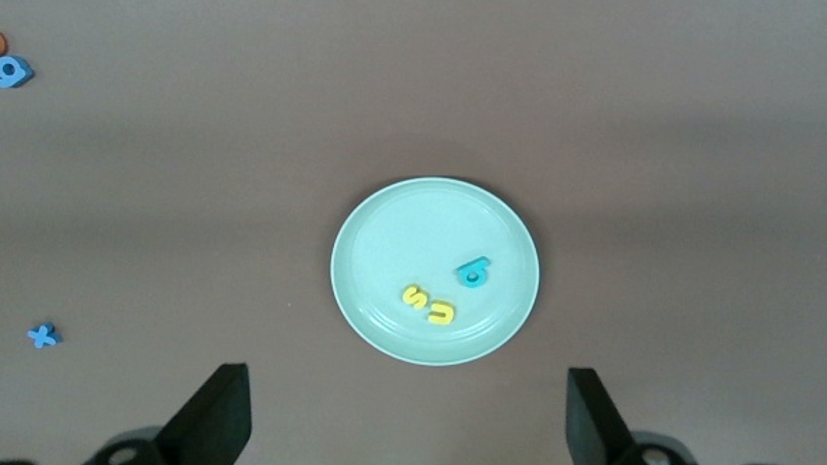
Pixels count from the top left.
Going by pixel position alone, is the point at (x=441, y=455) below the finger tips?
Yes.
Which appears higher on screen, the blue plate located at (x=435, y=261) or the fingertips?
The blue plate located at (x=435, y=261).
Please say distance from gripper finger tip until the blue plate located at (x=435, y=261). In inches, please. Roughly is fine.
Approximately 14 inches.
